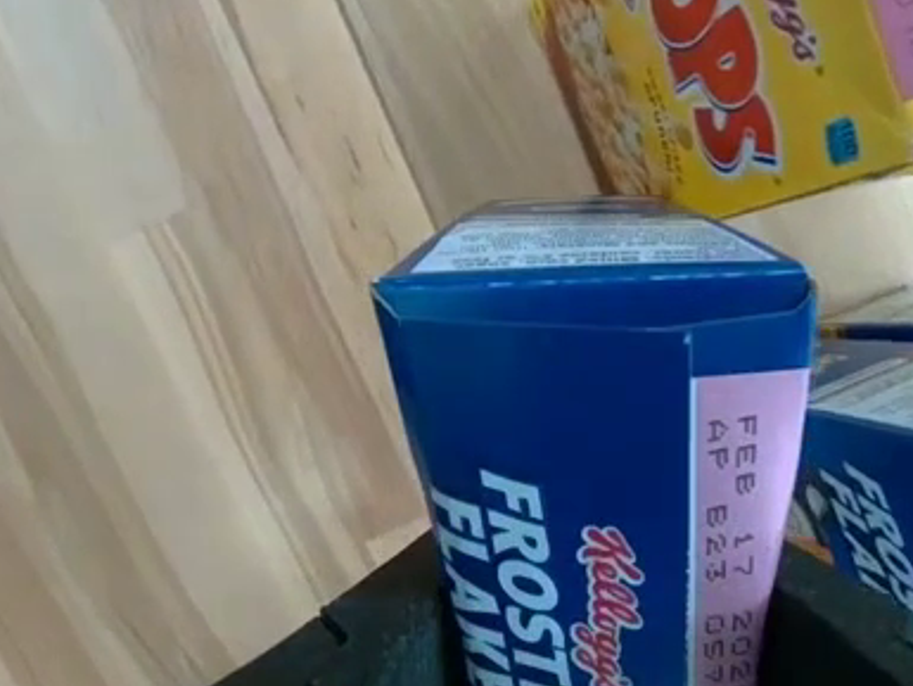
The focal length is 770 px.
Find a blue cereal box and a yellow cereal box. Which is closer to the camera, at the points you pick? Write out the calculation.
Blue cereal box: pixel (598, 321), depth: about 7.1 cm
Yellow cereal box: pixel (757, 93), depth: about 13.6 cm
Depths: 7.1 < 13.6
Closer: blue cereal box
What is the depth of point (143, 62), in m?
0.325
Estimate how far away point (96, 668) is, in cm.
34.9
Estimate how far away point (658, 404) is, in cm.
6.9
